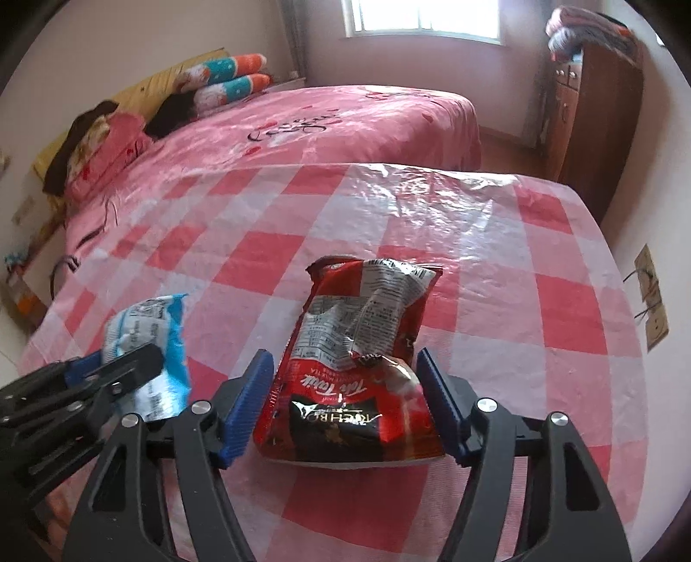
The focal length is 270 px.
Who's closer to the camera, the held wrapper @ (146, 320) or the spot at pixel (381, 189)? the held wrapper @ (146, 320)
